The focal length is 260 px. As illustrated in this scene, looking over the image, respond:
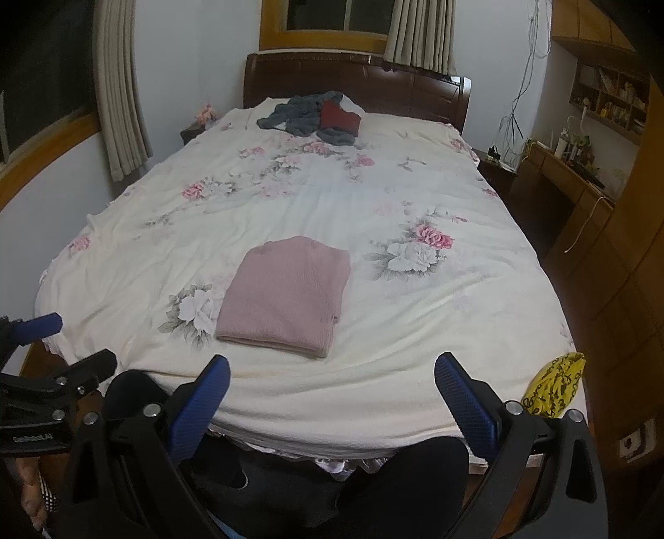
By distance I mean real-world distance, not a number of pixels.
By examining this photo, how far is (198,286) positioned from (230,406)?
0.280 m

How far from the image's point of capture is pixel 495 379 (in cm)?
41.3

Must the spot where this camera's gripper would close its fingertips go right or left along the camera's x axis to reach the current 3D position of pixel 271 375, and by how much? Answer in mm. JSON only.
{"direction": "left", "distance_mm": 108}

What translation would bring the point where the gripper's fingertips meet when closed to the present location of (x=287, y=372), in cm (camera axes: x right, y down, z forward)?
(-7.8, 12.2, 29.5)

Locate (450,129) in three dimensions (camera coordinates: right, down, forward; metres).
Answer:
(0.868, -1.121, 1.470)

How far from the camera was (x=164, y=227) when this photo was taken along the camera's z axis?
665 millimetres

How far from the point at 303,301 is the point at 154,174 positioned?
1.007 m

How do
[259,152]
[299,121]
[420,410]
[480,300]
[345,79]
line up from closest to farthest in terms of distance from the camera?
[420,410], [480,300], [259,152], [299,121], [345,79]

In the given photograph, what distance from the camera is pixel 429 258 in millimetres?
640

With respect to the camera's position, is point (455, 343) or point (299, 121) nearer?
point (455, 343)

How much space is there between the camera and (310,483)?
0.650 m

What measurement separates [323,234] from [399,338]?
1.228 feet

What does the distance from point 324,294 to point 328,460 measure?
35.2 centimetres

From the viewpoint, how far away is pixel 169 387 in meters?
0.385

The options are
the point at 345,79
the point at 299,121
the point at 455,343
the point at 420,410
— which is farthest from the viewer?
the point at 345,79

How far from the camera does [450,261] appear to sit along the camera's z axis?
63.7cm

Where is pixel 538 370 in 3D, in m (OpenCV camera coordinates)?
(0.468, 0.199, 0.409)

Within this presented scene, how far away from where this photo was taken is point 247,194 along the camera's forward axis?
840 millimetres

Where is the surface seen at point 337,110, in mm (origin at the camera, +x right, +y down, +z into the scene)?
(34, -1096, 1350)

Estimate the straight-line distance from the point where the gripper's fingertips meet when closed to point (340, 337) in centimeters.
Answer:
35.5

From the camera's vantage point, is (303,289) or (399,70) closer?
(303,289)

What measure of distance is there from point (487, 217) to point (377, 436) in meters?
0.876

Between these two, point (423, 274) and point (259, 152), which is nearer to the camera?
point (423, 274)

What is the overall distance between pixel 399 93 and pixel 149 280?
200.6 centimetres

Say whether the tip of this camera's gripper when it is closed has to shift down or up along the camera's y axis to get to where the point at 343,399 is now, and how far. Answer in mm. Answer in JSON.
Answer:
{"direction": "down", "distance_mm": 159}

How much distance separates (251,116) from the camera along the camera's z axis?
4.550 ft

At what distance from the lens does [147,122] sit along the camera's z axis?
3.596ft
